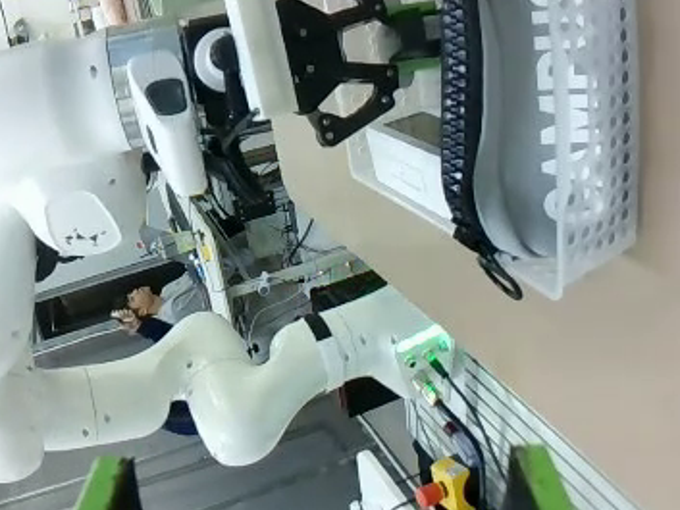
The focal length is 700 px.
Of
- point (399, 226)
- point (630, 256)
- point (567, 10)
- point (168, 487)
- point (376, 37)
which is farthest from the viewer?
point (168, 487)

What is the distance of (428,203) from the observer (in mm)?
511

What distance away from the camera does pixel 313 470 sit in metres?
3.854

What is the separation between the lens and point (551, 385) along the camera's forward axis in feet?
1.830

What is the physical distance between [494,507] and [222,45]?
877mm

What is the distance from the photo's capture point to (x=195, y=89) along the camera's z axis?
1.360 feet

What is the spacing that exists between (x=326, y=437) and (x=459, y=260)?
11.638 ft

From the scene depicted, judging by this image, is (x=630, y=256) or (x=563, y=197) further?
(x=630, y=256)

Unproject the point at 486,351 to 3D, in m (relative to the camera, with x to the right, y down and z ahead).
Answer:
(0.141, 0.092, 0.653)

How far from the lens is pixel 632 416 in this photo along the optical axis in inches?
18.29

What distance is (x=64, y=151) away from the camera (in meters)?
0.426

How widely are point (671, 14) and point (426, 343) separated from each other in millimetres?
716

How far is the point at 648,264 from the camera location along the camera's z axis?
1.349ft

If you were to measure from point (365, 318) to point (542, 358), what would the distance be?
465 millimetres

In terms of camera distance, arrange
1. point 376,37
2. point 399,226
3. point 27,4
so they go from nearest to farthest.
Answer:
point 376,37, point 399,226, point 27,4

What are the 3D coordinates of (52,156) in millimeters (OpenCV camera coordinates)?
(-188, -65, 427)

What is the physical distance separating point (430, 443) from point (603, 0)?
0.997 metres

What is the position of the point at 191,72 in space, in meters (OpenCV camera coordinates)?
(-0.091, -0.114, 0.414)

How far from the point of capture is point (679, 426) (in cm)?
41.8

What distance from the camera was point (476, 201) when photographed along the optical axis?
40.3 centimetres

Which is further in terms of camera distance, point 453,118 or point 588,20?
point 453,118

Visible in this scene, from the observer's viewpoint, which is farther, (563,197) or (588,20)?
(563,197)

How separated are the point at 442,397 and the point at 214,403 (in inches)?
13.79
